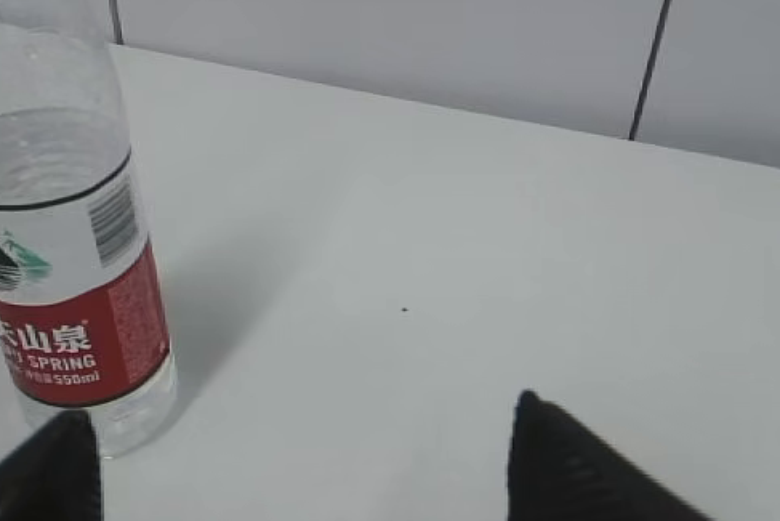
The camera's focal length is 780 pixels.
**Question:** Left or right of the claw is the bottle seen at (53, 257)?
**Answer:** Left

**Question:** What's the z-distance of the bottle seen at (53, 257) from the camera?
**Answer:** 249 millimetres

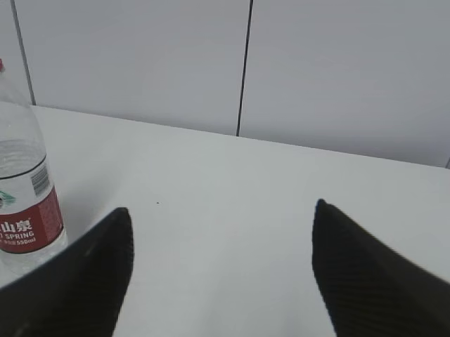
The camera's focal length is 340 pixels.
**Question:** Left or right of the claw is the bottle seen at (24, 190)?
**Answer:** Left

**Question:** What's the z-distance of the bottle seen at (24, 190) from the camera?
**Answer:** 301 millimetres

